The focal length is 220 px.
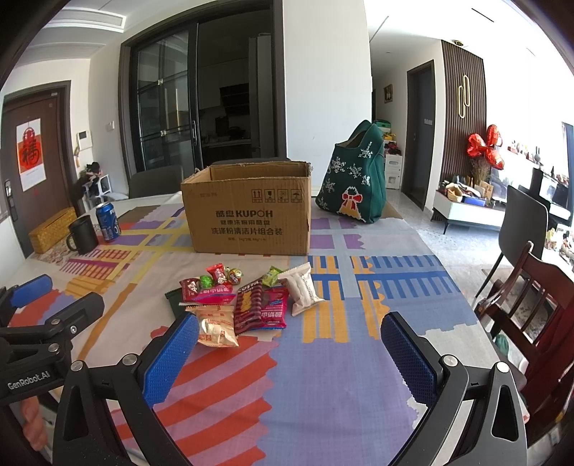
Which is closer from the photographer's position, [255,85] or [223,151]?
[255,85]

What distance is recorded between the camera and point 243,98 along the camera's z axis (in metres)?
2.94

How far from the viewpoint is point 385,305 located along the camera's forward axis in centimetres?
29.7

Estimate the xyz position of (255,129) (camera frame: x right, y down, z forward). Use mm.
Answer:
(-284, -974, 1628)

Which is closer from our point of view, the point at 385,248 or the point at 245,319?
the point at 245,319

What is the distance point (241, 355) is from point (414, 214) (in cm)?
283.9

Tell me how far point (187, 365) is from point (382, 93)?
16.179ft

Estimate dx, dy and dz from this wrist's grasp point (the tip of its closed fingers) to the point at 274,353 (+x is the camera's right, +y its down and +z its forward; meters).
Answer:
(-0.020, 0.089, 0.109)

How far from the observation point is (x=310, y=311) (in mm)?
296

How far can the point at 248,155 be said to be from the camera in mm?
3341

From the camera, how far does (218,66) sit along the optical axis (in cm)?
259.8

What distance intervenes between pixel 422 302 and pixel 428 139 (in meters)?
3.55

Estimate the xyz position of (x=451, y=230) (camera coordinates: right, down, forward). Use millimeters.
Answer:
(1889, -192, 2089)

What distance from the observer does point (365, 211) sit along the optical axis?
498 mm

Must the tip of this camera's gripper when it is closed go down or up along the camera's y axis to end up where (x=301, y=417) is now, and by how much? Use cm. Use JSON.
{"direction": "down", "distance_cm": 13.0}

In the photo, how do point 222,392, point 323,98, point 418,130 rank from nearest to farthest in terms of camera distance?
point 222,392 → point 323,98 → point 418,130

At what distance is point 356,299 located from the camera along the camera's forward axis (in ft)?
1.02

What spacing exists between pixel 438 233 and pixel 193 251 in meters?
2.42

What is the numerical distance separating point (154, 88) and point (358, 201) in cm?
205.1

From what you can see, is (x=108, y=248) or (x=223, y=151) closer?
(x=108, y=248)

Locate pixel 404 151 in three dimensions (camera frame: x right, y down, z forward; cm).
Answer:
(188.2, -156.6, 304.4)

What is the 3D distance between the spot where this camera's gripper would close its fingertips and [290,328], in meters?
0.16

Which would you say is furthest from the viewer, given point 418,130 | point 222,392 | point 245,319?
point 418,130

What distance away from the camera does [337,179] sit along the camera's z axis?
0.51 metres

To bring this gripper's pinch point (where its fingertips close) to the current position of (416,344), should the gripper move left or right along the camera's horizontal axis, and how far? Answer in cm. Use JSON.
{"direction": "right", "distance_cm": 5.0}

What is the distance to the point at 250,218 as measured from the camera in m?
0.38

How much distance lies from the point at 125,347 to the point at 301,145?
4.985ft
